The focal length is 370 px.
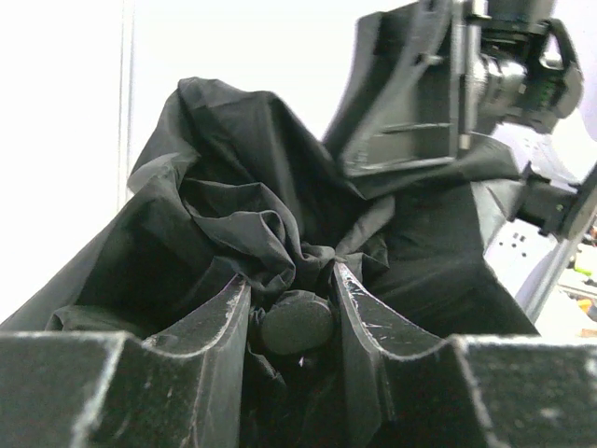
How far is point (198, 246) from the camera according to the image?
0.535 ft

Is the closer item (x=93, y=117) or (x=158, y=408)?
(x=158, y=408)

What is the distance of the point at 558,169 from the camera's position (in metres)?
0.449

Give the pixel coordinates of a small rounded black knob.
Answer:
[297, 322]

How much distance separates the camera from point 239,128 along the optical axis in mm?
189

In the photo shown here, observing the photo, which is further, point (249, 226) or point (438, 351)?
point (249, 226)

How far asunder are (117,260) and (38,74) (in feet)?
2.339

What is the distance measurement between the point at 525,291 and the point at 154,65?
849 millimetres

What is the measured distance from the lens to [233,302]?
11.5 centimetres

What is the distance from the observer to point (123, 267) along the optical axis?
16.0cm

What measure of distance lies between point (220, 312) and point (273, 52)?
29.99 inches

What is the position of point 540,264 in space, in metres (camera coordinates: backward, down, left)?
(-0.511, 0.053, -0.338)

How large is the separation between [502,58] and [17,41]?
743 millimetres

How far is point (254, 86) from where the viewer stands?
0.787 m

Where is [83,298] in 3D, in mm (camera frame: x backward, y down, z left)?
(-150, 29, 90)

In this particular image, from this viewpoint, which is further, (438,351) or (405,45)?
(405,45)

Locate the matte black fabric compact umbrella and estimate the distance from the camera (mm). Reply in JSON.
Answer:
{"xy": [233, 187], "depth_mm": 183}

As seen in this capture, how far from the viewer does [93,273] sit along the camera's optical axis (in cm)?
15.2

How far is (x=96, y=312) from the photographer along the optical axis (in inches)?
5.86
